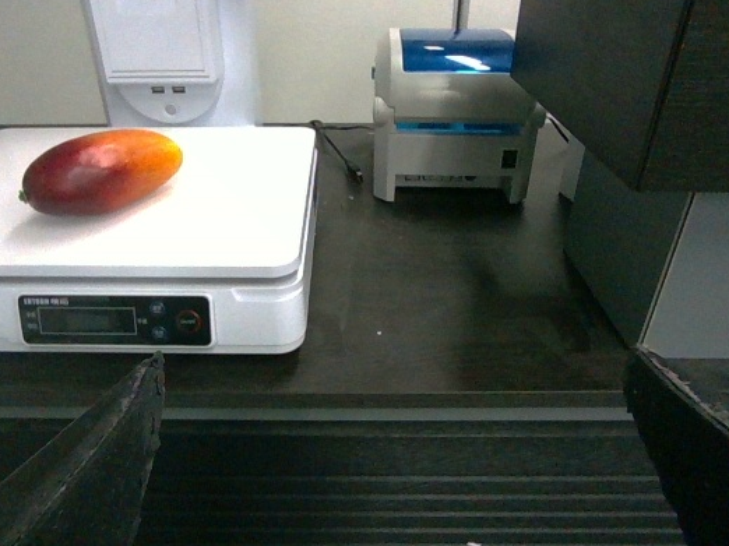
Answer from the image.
Operator: In which direction, rightward or leftward from the camera, would a sideways sweep of the white-and-blue printer bring it into contact with the glossy dark red oval mango?
Robot: leftward
Operator: Should a centred tool travel towards or away from the right side of the frame to grab the glossy dark red oval mango?
Robot: away from
Operator: If a depth map placed the white-and-blue printer at the distance where the glossy dark red oval mango really is, would the mapped distance for the white-and-blue printer be too low or too high?
Robot: too low
Operator: For someone facing the lens head-on, which arm, left or right, could reach the scale at (38, 268) without crossing their body?
Robot: right
Operator: Is there more horizontal room between the scale at (38, 268) and the right edge of the photo than between it and the left edge?
Robot: yes
